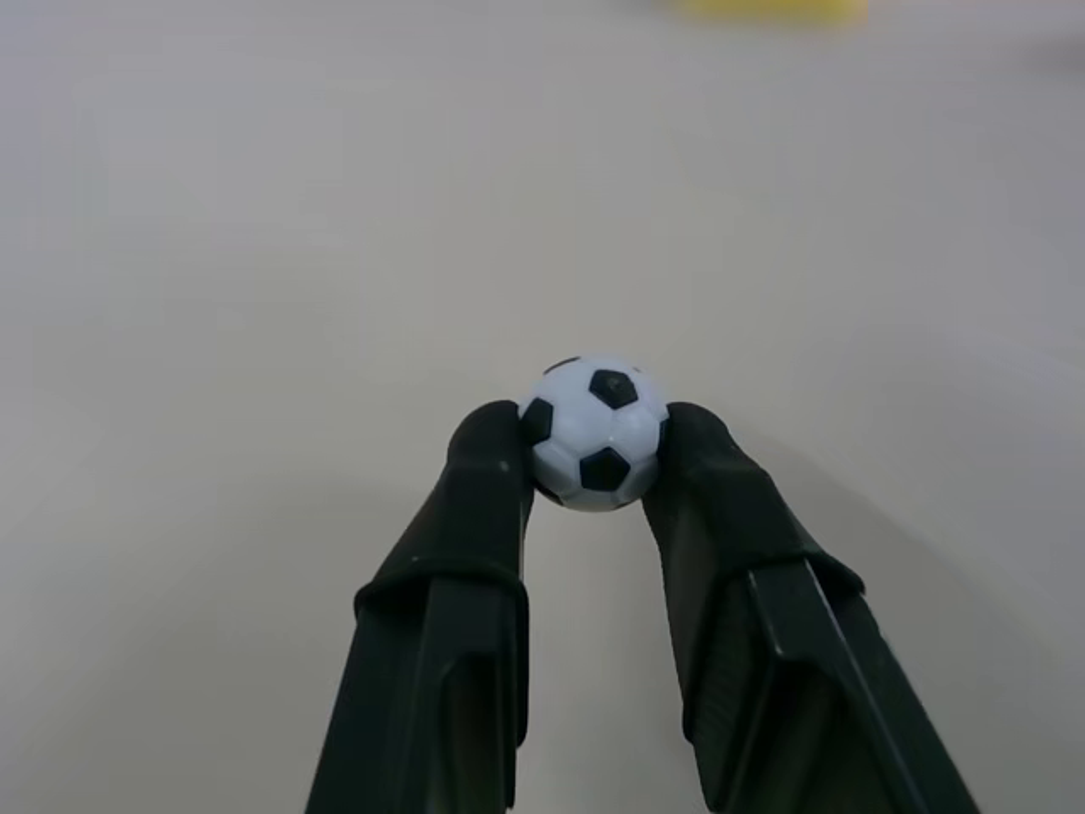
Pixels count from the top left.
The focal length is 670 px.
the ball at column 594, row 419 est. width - 0.018 meters
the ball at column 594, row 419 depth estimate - 0.086 meters
